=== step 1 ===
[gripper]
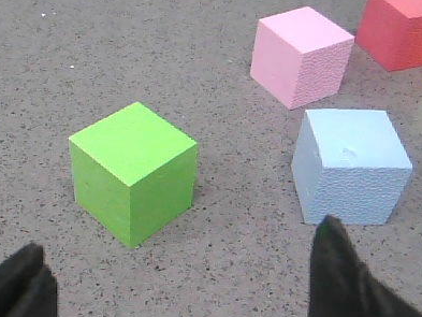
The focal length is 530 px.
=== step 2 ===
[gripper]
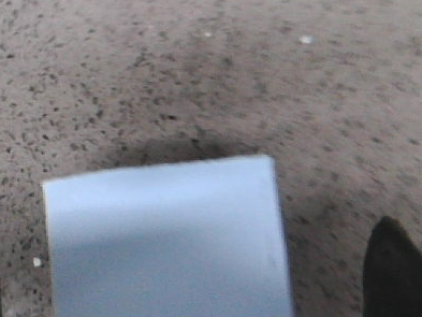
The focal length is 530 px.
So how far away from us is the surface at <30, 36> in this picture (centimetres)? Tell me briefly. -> Roughly 20.1 cm.
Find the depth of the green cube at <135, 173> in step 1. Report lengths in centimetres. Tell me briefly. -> Maybe 32.0 cm.
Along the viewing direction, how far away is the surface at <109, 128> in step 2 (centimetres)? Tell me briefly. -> Depth: 19.6 cm.
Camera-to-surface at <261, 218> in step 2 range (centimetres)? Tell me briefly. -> About 13.5 cm.
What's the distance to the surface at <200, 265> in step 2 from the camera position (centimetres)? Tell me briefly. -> Looks like 13.2 cm.
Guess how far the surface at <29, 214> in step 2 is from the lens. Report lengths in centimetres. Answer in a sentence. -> It's about 19.0 cm away.
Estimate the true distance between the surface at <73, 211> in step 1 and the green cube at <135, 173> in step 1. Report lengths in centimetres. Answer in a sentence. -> That's roughly 8.1 cm.
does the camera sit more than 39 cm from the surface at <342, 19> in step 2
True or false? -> False.
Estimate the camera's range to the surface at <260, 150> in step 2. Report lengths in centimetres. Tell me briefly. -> Depth: 19.8 cm.
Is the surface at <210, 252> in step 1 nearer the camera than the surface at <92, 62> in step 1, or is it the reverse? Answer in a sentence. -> It looks like the surface at <210, 252> in step 1 is nearer.
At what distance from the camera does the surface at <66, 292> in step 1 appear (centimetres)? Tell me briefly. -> Maybe 32.5 cm.
